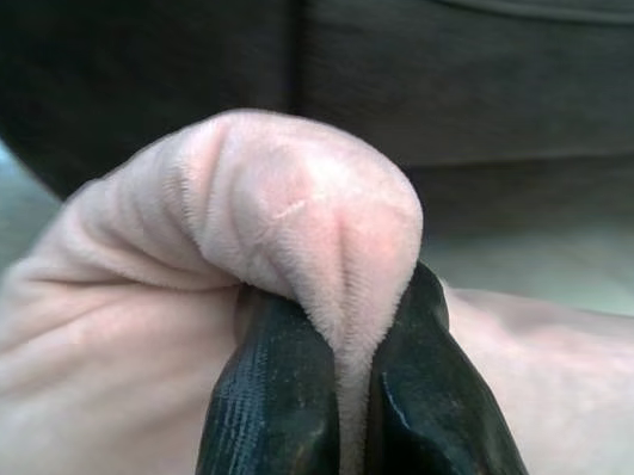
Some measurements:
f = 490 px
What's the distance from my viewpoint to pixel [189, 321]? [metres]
0.107
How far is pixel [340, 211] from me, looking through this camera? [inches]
2.7
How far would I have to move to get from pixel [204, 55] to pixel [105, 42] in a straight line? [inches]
2.1
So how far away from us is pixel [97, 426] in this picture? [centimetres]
10.6
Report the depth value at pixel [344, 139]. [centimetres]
8.4
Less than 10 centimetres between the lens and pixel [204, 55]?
no
